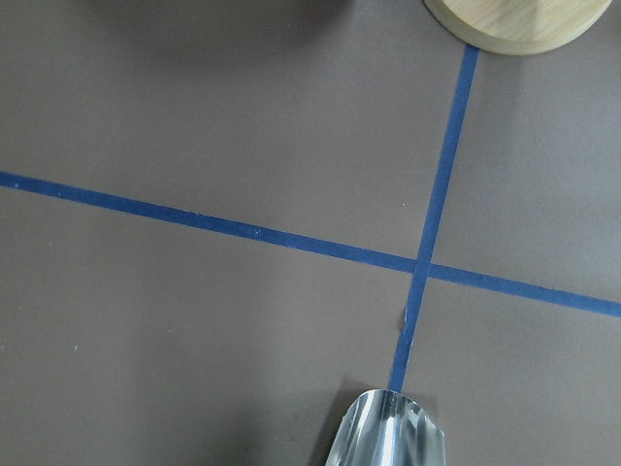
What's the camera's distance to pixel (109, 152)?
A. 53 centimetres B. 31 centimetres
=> B. 31 centimetres
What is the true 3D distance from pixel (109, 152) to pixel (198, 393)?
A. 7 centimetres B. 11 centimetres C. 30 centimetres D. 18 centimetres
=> D. 18 centimetres
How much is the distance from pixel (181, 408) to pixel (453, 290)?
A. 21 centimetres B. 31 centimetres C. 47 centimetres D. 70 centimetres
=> A. 21 centimetres
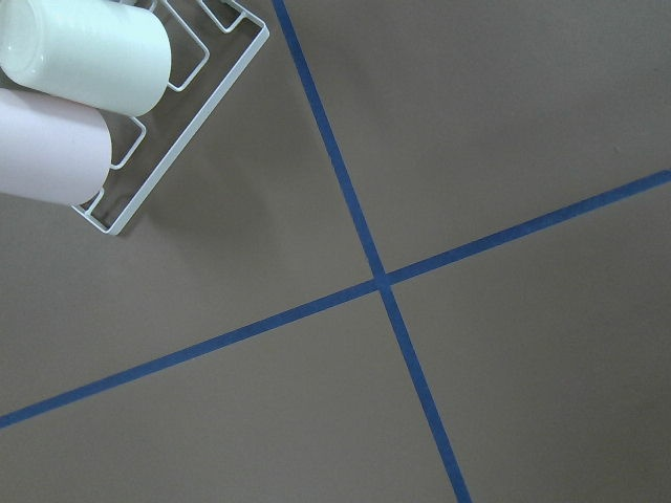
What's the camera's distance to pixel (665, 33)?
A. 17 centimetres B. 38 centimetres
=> B. 38 centimetres
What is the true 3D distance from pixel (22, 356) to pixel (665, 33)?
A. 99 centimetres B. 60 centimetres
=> B. 60 centimetres
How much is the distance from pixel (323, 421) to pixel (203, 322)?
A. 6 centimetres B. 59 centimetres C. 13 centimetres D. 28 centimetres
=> C. 13 centimetres
